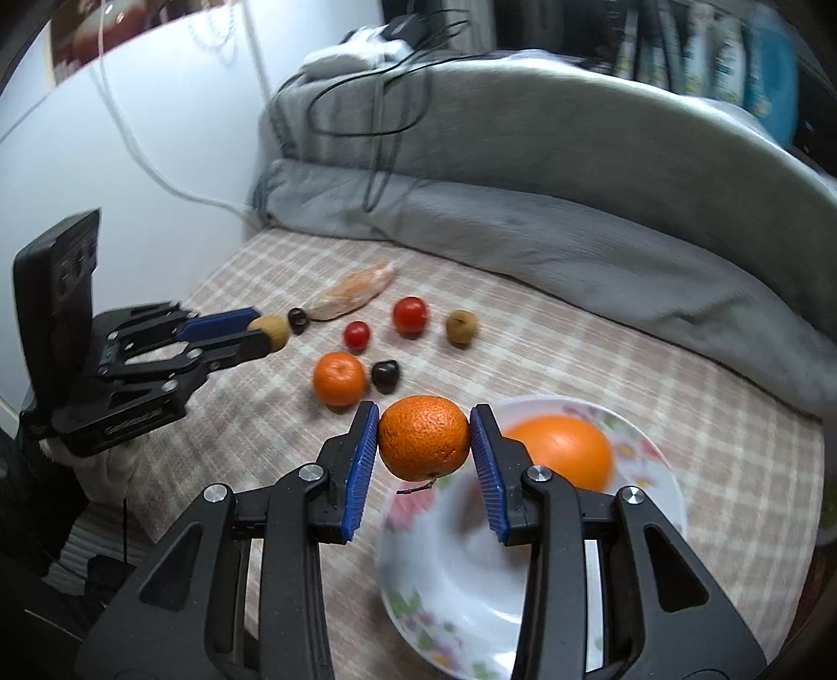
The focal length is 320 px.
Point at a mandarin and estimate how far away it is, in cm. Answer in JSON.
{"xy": [424, 439], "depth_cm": 10.5}
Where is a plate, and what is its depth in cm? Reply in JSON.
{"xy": [654, 454], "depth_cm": 14.8}
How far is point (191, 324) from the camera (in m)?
0.17
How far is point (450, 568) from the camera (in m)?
0.15
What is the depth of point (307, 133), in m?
0.38
